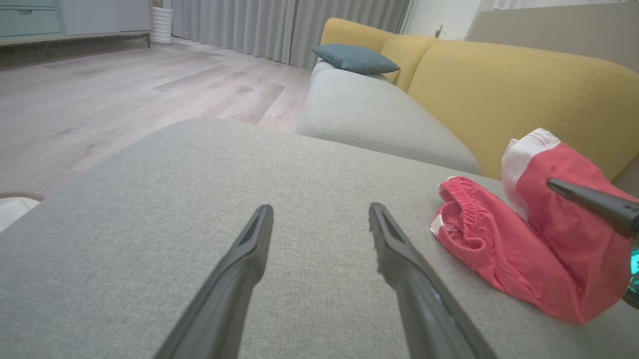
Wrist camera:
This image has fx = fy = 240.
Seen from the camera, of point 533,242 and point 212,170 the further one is point 212,170.
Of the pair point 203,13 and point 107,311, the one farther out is point 203,13.
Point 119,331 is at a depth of 15.9 cm.
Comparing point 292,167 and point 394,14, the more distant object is point 394,14.
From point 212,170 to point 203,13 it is 397.1 cm.
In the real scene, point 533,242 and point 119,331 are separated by 36.9 cm, point to point.
